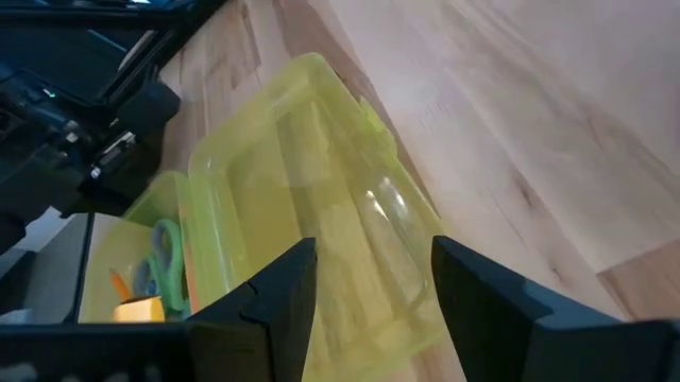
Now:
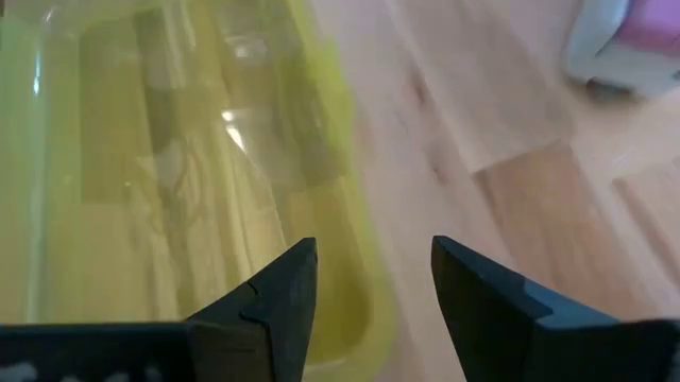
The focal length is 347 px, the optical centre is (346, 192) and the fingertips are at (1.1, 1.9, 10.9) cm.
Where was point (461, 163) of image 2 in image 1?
[582, 261]
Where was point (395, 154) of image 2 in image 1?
[511, 256]
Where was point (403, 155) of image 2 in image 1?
[518, 257]
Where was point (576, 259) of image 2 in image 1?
out of view
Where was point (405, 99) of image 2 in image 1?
[511, 202]
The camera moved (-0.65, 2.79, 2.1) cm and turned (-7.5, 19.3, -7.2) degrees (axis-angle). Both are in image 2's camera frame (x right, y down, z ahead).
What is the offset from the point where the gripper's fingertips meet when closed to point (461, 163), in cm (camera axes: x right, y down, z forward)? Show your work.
In image 1: (582, 261)
Lens distortion: small
Corrected for the turn = (582, 261) rotated by (7.5, -19.3, 7.2) degrees = (430, 226)
Disparity in y = 226 − 163 = 63 px
Pixels from centre = 226 − 192 = 34 px
Depth = (focal length × move down − pixels from centre × move ahead) / disparity = (347 × 2.79 − 34 × 2.1) / 63 = (968.13 − 71.4) / 63 = 896.73 / 63 = 14.2 cm
Right of the camera = (x − centre x) × depth / focal length = (461 − 346) × 14.2 / 347 = 4.7 cm
Down from the camera = (y − centre y) × depth / focal length = (163 − 192) × 14.2 / 347 = -1.2 cm
Offset = (right, down, depth) − fingertips = (4.7, -1.2, 14.2) − (1.1, 1.9, 10.9) = (3.6, -3.1, 3.3) cm
If I closed now, would that point be between the fingertips? no
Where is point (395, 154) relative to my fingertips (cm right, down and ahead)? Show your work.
In image 1: (511, 256)
Lens distortion: small
Corrected for the turn = (511, 256) rotated by (7.5, -19.3, 7.2) degrees = (376, 217)
Disparity in y = 217 − 154 = 63 px
Pixels from centre = 217 − 192 = 25 px
Depth = (focal length × move down − pixels from centre × move ahead) / disparity = (347 × 2.79 − 25 × 2.1) / 63 = (968.13 − 52.5) / 63 = 915.63 / 63 = 14.5 cm
Right of the camera = (x − centre x) × depth / focal length = (395 − 346) × 14.5 / 347 = 2.0 cm
Down from the camera = (y − centre y) × depth / focal length = (154 − 192) × 14.5 / 347 = -1.6 cm
Offset = (right, down, depth) − fingertips = (2.0, -1.6, 14.5) − (1.1, 1.9, 10.9) = (0.9, -3.5, 3.6) cm
If I closed now, would that point be between the fingertips? no
